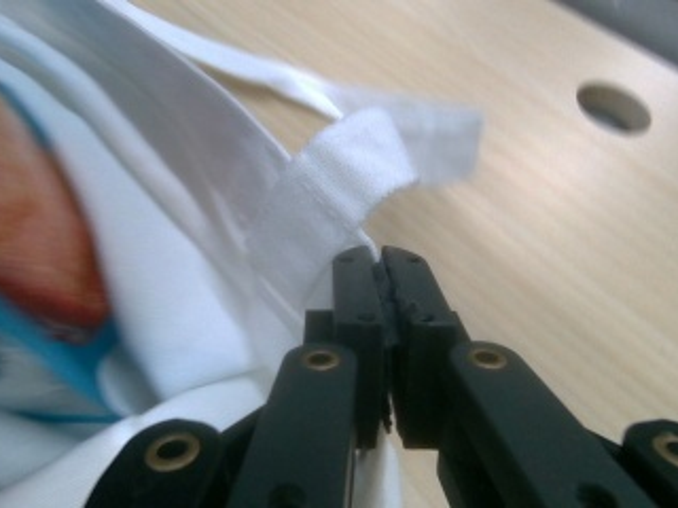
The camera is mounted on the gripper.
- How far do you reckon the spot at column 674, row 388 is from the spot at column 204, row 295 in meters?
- 0.212 meters
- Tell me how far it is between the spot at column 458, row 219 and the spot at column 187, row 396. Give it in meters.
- 0.155 meters
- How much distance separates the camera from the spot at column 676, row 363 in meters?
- 0.214 meters
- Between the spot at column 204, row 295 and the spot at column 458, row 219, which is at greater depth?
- the spot at column 458, row 219
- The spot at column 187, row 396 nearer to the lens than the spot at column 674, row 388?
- yes
